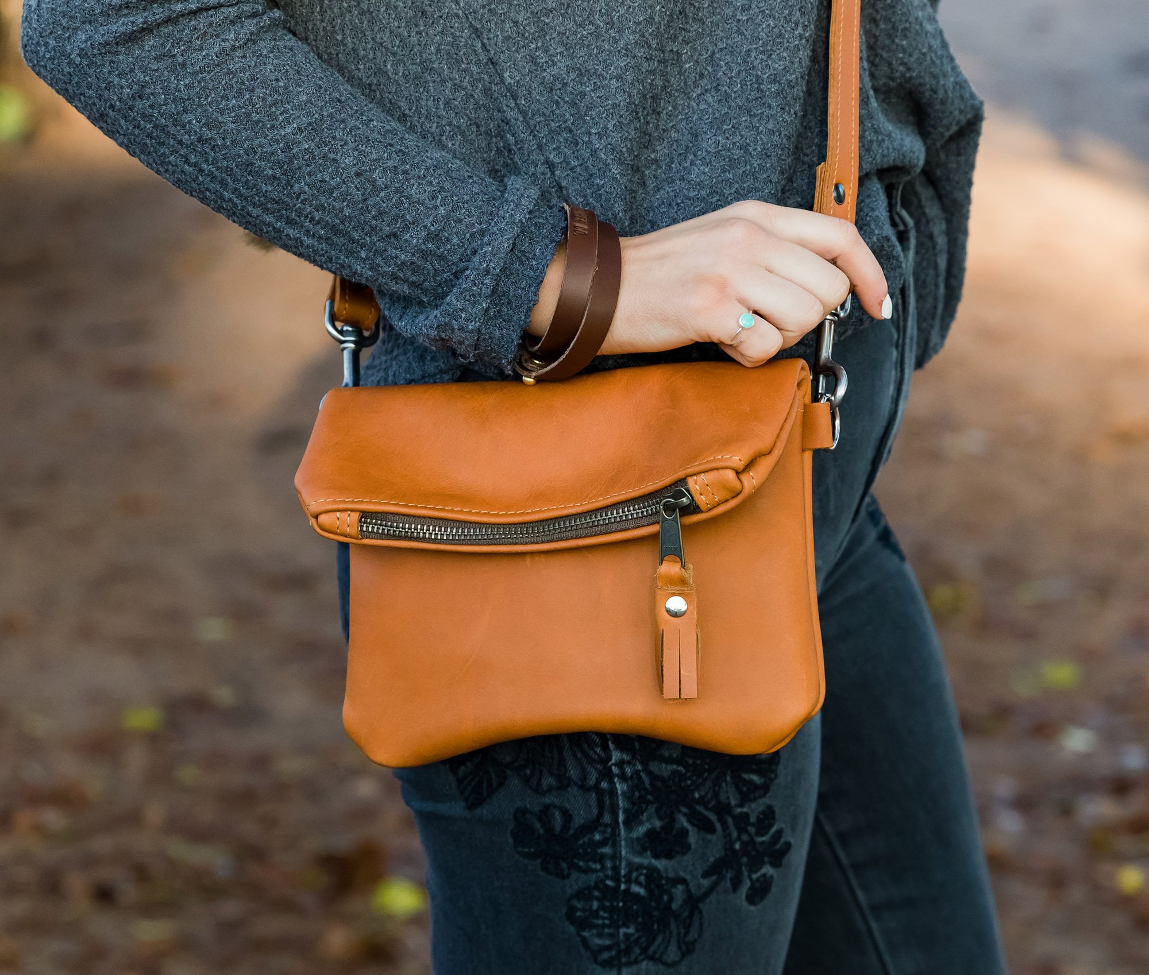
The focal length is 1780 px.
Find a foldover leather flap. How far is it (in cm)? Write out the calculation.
Location: (547, 442)
Edges: (299, 469), (798, 414)
Size in the image = √((798 - 299)² + (469 - 414)²) = 502 px
Actual size ≈ 22.0 cm
Depth = focal length × actual size / size in the image = 1780 × 22.0 / 502 = 78.0 cm
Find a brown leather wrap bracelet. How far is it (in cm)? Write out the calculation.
Location: (589, 318)
Edges: (548, 380), (617, 231)
Size in the image = √((617 - 548)² + (380 - 231)²) = 164 px
Actual size ≈ 7.1 cm
Depth = focal length × actual size / size in the image = 1780 × 7.1 / 164 = 77.1 cm
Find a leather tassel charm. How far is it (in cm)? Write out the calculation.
Location: (677, 629)
Edges: (672, 556), (680, 698)
Size in the image = √((680 - 672)² + (698 - 556)²) = 142 px
Actual size ≈ 5.9 cm
Depth = focal length × actual size / size in the image = 1780 × 5.9 / 142 = 74.0 cm
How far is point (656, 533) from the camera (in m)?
0.750
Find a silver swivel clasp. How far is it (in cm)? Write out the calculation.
Location: (831, 368)
Edges: (829, 449), (845, 295)
Size in the image = √((845 - 829)² + (449 - 295)²) = 155 px
Actual size ≈ 6.8 cm
Depth = focal length × actual size / size in the image = 1780 × 6.8 / 155 = 78.1 cm
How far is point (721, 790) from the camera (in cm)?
77.9
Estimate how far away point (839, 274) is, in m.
0.748
